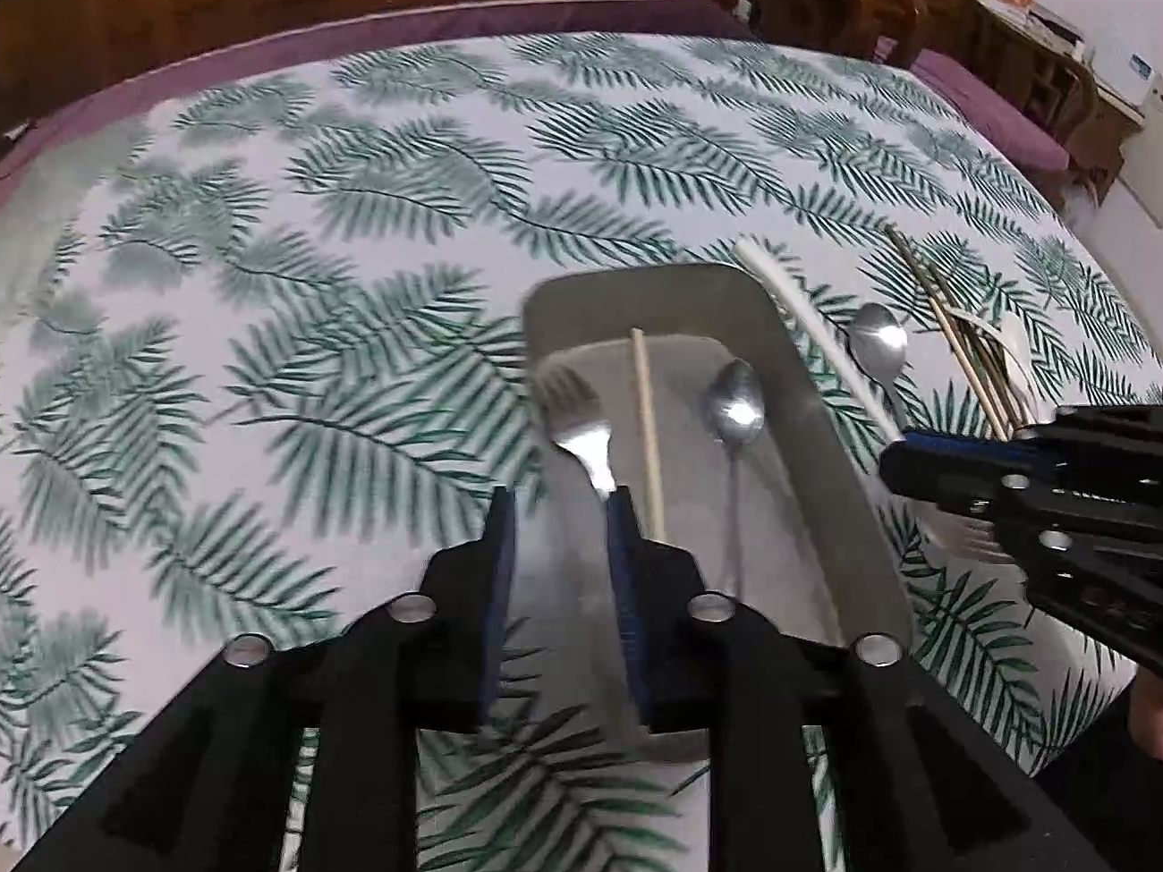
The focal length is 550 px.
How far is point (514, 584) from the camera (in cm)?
22.3
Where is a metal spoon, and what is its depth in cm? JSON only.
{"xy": [734, 393], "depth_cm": 25.9}
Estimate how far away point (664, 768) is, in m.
0.175
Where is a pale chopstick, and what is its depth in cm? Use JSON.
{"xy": [640, 350], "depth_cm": 28.8}
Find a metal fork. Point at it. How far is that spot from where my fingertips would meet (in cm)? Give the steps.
Where the fingertips would meet: pixel (561, 510), depth ~ 13.1 cm
Metal fork: pixel (575, 422), depth ~ 25.6 cm
Forward = object depth - fingertip depth = 25.6 - 13.1 = 12.5 cm
Right of the fingertips ~ 0.6 cm
Down from the fingertips ~ -0.9 cm
Distance = sqrt(forward**2 + right**2 + down**2) = sqrt(12.5**2 + 0.6**2 + (-0.9)**2) = 12.5 cm
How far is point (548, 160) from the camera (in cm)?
41.2
